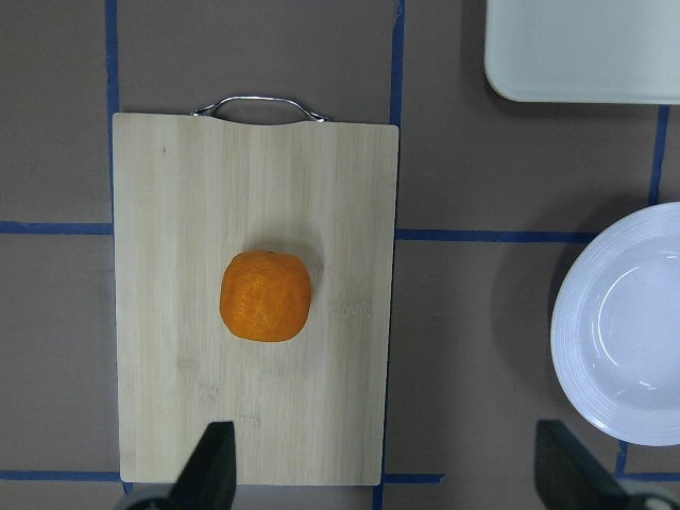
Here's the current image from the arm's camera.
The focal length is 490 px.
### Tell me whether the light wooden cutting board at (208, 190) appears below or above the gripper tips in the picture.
Above

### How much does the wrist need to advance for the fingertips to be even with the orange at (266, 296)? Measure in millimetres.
Roughly 213 mm

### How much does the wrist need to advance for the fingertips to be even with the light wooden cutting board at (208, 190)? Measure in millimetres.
Roughly 278 mm

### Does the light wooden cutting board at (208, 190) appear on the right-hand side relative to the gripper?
No

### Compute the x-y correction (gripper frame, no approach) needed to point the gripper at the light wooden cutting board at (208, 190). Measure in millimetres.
131 mm to the left / 84 mm up

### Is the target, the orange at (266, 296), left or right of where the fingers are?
Left

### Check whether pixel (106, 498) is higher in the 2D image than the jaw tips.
No

